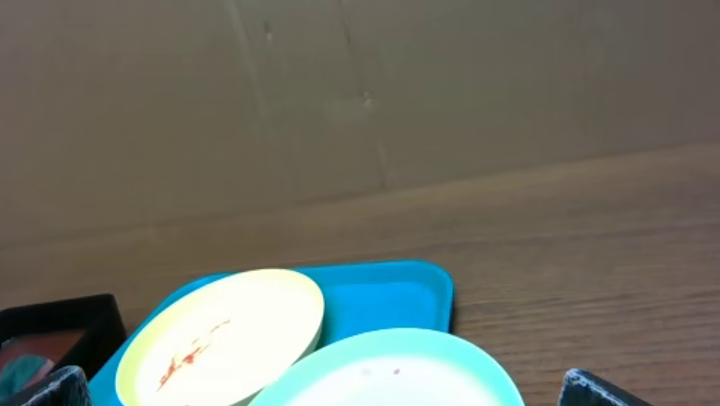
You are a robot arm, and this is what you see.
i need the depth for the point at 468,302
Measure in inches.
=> 15.7 inches.
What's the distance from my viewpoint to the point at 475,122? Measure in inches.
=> 24.1 inches.
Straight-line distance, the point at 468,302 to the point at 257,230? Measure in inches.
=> 13.2 inches.
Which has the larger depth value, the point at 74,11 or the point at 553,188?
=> The point at 74,11.
